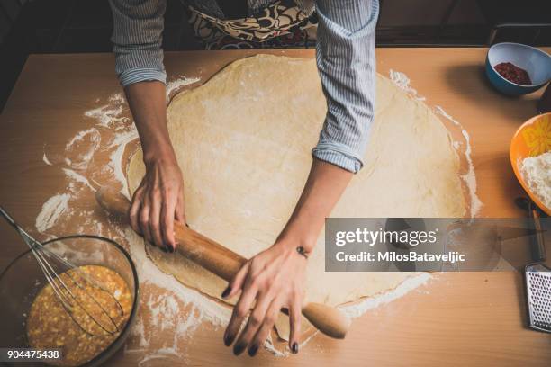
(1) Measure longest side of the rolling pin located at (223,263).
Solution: At full length, the rolling pin located at (223,263) measures close to 399 mm.
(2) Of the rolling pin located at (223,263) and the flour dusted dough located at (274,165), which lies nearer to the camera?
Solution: Between the rolling pin located at (223,263) and the flour dusted dough located at (274,165), the one closer to the camera is the rolling pin.
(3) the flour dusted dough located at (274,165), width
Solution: The span of the flour dusted dough located at (274,165) from edge to edge is 462 mm.
